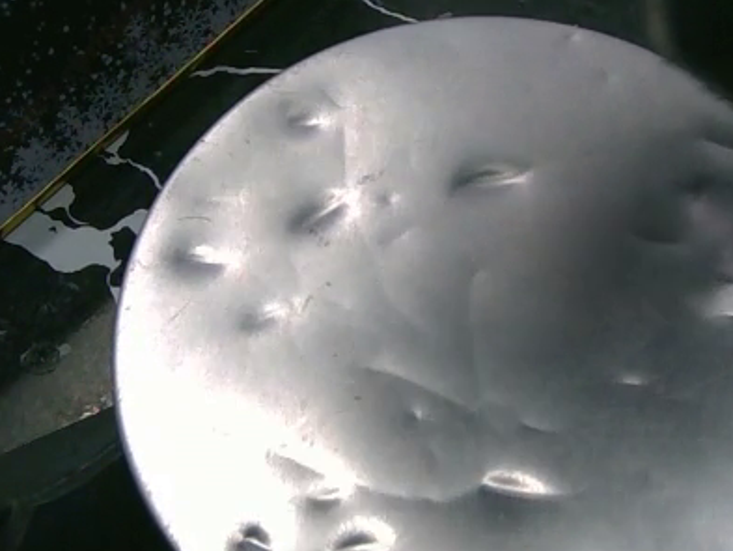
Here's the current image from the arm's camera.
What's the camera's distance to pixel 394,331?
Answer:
84 mm
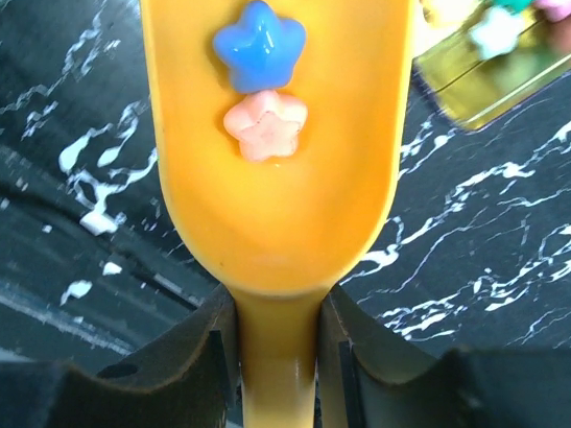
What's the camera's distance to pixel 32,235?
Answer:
279 mm
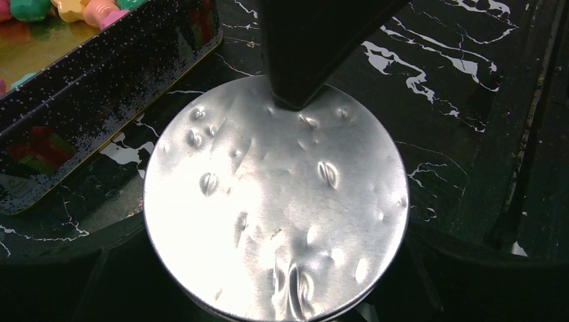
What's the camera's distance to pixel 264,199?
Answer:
85 mm
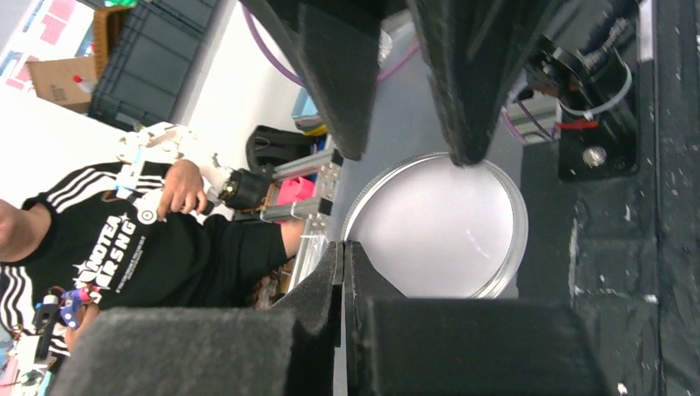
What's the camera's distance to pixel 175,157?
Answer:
897 mm
